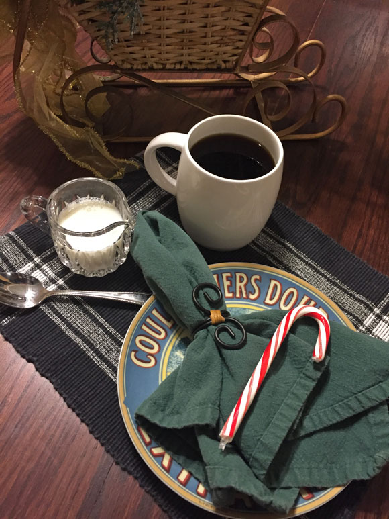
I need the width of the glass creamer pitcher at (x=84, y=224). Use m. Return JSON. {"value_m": 0.107}
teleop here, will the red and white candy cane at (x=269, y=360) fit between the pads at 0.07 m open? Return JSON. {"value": true}
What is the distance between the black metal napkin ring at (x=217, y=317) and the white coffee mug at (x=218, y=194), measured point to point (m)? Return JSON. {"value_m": 0.108}
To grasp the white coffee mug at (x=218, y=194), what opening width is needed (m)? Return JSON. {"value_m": 0.109}
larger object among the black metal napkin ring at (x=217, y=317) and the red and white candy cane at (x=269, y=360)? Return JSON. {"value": "red and white candy cane"}
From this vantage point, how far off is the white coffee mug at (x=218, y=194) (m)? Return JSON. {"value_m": 0.540}
